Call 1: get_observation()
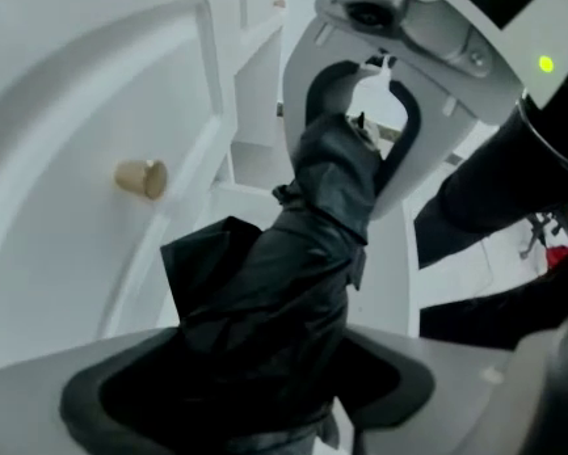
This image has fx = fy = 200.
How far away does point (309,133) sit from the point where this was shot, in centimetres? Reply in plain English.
The camera sees point (309,133) at a depth of 12.4 cm.
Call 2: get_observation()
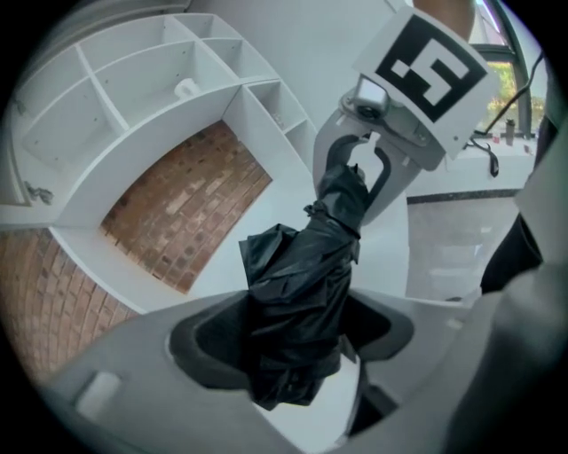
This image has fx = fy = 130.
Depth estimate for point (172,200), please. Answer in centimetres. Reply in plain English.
The camera's distance to point (172,200) comes out to 45.1 cm.
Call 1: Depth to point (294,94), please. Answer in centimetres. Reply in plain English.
The estimated depth of point (294,94) from the camera is 12.1 cm.
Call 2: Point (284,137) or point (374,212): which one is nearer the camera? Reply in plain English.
From the camera's viewpoint, the closer of point (284,137) and point (374,212) is point (374,212).
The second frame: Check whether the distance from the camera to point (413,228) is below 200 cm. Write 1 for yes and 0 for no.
1
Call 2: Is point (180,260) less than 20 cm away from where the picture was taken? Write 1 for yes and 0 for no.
0
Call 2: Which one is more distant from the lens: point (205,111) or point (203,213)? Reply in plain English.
Of point (205,111) and point (203,213), the one farther from the camera is point (203,213).
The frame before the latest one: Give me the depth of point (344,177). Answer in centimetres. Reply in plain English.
The estimated depth of point (344,177) from the camera is 12.0 cm.
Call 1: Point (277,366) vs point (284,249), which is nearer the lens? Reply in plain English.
Of point (277,366) and point (284,249), the shallower in depth is point (277,366).
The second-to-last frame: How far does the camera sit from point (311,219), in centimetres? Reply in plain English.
Point (311,219) is at a depth of 12.2 cm.
